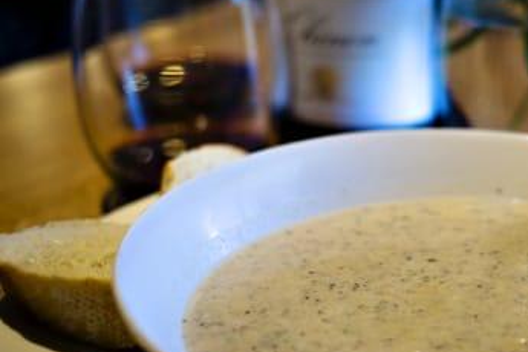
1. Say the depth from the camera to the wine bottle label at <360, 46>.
585 mm
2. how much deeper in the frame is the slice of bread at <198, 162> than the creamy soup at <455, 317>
94 mm
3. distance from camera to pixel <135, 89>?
583 mm
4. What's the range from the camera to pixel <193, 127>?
585 mm
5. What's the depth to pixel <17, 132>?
653 mm
